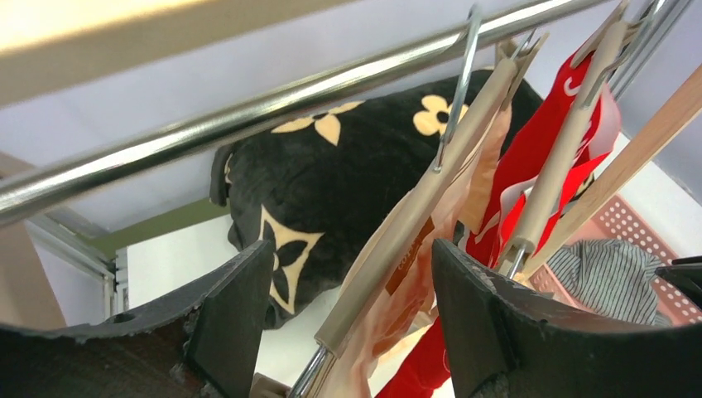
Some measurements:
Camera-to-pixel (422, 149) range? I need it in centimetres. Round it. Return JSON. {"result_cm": 54}
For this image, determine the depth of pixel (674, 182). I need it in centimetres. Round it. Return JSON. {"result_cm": 75}
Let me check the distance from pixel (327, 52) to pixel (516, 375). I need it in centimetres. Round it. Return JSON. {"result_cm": 59}
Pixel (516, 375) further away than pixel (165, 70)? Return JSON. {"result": false}
